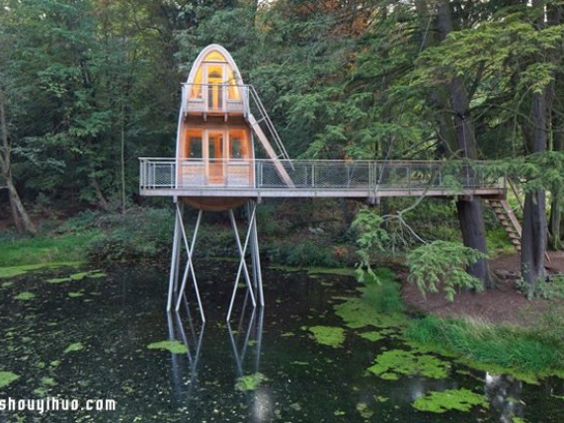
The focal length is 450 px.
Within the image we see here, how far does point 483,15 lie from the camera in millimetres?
11628

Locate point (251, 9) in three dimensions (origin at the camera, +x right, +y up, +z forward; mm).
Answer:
(-1184, 7821, 17616)

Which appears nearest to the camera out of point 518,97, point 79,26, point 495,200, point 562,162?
point 562,162

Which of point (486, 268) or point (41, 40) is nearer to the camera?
point (486, 268)

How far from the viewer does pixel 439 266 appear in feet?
28.3

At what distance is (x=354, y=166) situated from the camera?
39.0 feet

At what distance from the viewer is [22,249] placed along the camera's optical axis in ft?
60.6

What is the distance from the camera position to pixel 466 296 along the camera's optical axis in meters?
12.0

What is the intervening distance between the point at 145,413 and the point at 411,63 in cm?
1035

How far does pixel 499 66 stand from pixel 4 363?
11.4 m

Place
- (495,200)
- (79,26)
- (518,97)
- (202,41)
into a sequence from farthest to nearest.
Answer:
(79,26) → (202,41) → (495,200) → (518,97)

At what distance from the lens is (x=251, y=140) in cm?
1268

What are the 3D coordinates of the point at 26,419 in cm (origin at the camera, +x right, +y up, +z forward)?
(-388, -315, 692)

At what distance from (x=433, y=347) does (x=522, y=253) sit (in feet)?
14.0

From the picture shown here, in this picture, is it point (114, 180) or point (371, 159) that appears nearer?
point (371, 159)

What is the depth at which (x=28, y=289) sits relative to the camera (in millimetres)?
14278

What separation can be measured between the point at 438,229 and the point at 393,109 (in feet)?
27.4

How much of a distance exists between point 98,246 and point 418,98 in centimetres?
1363

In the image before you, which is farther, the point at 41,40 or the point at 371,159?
the point at 41,40

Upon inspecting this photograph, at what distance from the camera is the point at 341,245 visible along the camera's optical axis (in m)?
18.8

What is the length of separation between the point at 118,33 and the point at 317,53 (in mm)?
15939

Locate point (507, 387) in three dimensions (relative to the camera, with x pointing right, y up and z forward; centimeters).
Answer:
(397, -310, 799)

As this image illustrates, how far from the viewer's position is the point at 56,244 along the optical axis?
1918cm
